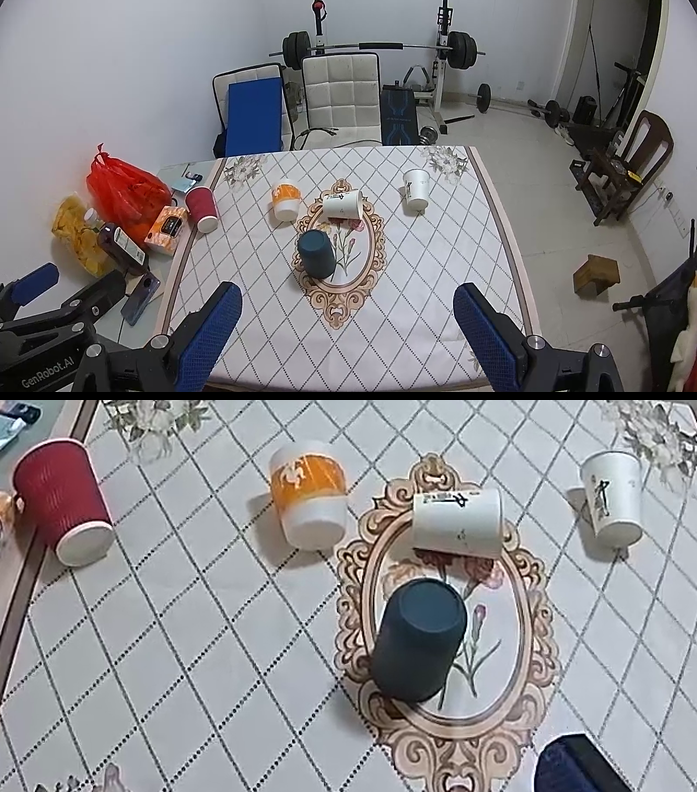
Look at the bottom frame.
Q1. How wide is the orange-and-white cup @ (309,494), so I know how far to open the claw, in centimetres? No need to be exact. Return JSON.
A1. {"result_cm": 7}

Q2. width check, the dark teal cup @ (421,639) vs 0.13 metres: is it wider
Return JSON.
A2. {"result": false}

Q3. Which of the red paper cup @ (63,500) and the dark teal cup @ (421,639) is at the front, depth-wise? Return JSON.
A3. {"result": "dark teal cup"}

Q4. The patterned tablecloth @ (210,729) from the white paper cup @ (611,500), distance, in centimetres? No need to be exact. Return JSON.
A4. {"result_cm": 47}

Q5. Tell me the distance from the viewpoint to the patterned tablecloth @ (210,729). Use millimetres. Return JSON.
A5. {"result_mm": 561}

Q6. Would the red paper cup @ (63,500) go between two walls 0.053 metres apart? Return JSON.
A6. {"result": false}

